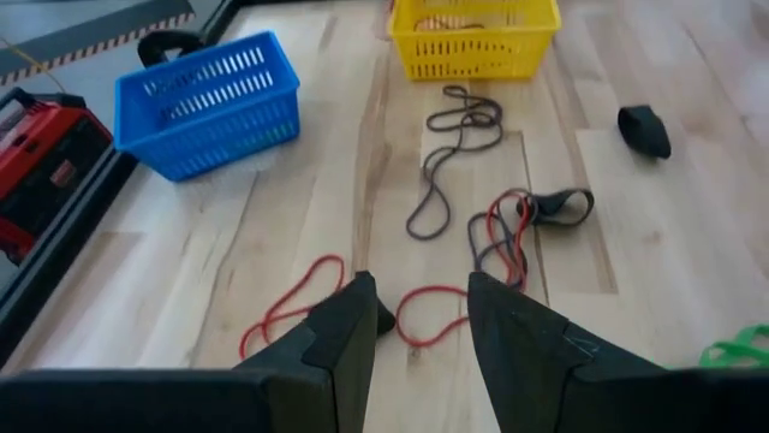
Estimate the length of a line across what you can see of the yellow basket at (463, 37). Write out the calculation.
Real size ≈ 14.0 cm
Edge pixels: (393, 39), (550, 39)
Size in the image = 550 − 393 = 157 px
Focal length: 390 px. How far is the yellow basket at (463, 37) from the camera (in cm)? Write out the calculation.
Depth = focal length × real size ÷ size in the image = 390 × 14.0 ÷ 157 = 34.8 cm
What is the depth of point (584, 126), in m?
0.34
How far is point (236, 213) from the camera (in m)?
0.32
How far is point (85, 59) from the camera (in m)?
2.30
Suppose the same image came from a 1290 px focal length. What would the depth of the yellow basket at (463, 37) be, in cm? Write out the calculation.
Depth = focal length × real size ÷ size in the image = 1290 × 14.0 ÷ 157 = 115.0 cm
